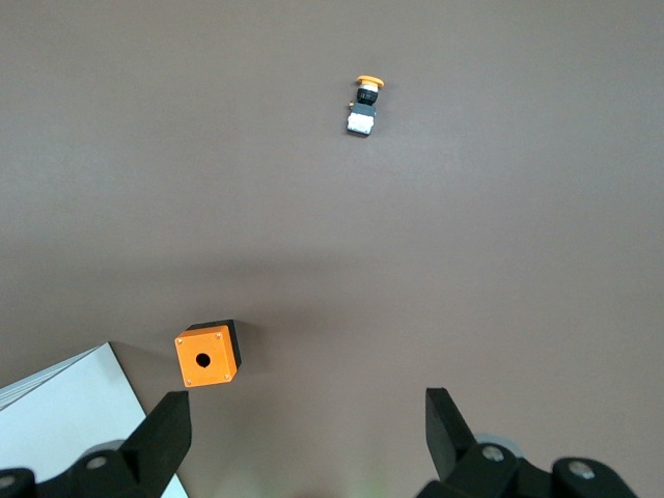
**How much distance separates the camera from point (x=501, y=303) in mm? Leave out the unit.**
630

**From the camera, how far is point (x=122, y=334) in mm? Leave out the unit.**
654

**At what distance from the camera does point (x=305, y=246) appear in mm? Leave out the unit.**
625

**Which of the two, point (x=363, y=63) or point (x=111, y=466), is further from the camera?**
point (x=363, y=63)

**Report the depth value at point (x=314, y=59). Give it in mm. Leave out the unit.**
583

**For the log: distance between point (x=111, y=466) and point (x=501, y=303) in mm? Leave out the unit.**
618

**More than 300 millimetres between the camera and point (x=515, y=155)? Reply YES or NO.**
YES

